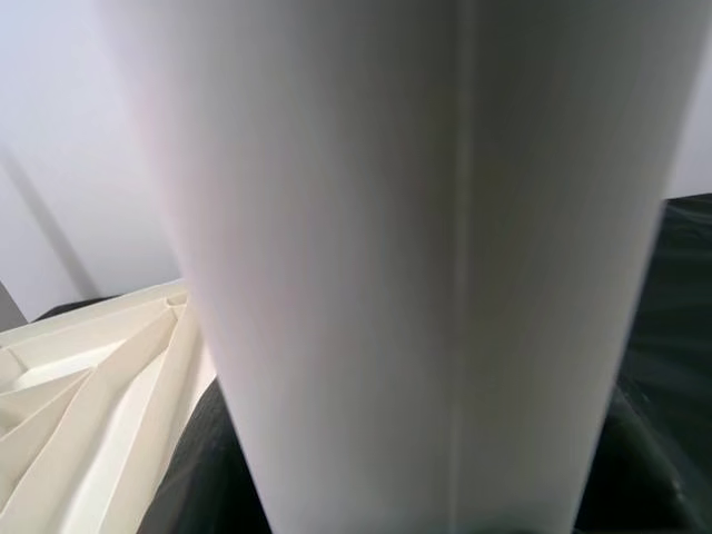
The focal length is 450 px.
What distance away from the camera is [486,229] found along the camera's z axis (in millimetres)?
41

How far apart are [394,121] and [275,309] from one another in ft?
0.075

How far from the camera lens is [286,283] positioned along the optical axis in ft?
0.149

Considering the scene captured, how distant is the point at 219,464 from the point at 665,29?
0.068 m

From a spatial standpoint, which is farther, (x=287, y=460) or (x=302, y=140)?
(x=287, y=460)

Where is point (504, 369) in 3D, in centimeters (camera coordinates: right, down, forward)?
(1.6, 1.2, 5.0)

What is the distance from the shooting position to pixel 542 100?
0.037 meters

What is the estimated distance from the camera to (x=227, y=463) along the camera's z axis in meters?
0.061

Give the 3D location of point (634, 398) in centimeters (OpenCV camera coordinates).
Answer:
(4.0, 2.0, 6.5)

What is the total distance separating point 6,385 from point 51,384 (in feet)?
0.196

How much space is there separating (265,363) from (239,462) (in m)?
0.020

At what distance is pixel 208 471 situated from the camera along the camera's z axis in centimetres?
5.9

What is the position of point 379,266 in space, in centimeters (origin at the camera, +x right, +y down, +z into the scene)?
(0.2, 0.1, 4.3)

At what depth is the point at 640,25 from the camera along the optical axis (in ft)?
0.119

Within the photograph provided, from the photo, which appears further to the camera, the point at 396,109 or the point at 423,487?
the point at 423,487

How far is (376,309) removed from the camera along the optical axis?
4.5 cm

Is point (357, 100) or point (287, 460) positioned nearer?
point (357, 100)

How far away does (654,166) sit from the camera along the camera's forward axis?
4.4 cm

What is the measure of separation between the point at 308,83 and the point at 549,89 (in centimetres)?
2.0

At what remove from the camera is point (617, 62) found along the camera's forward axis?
3.7 cm
